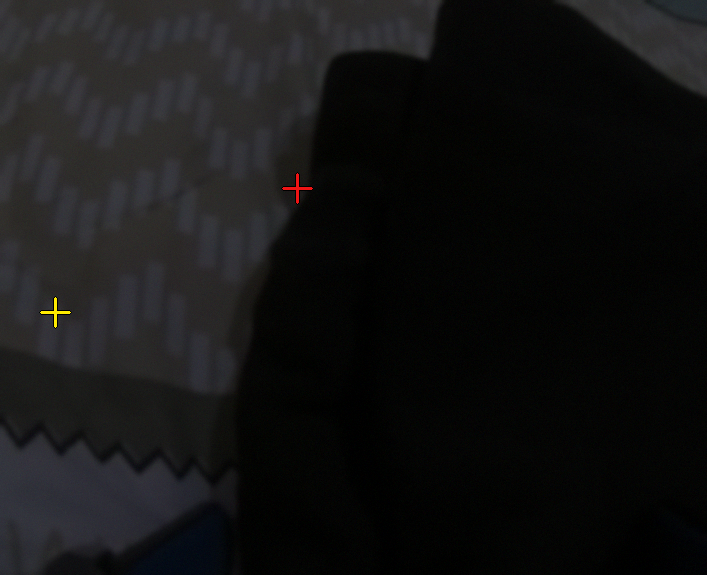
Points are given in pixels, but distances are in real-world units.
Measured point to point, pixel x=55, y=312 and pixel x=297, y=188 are 0.08 m apart.
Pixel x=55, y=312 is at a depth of 0.14 m.
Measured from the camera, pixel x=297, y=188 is 0.19 m away.
